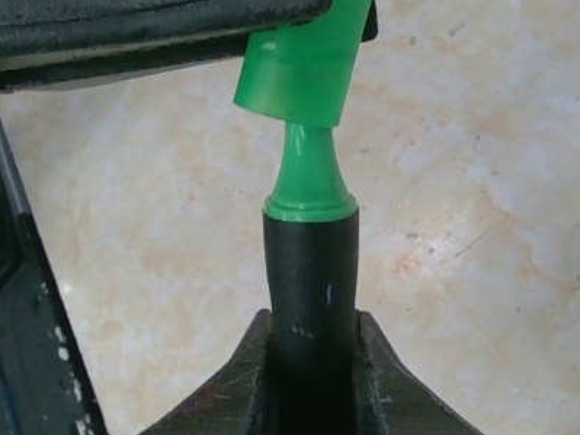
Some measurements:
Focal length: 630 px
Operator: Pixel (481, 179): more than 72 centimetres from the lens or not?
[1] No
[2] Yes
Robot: 1
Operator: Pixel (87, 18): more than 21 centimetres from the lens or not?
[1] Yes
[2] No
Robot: 2
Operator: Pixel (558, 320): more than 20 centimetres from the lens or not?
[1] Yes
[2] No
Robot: 1
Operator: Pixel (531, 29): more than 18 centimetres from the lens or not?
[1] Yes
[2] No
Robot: 1
